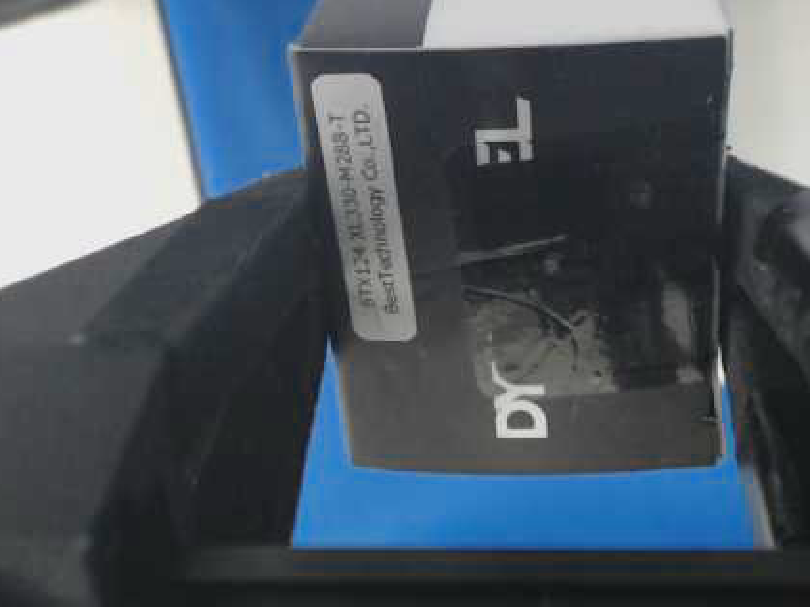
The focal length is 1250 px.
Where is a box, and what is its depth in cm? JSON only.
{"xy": [512, 75], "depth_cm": 12.8}
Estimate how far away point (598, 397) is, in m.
0.148
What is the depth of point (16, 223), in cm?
124.6
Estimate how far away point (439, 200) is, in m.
0.137
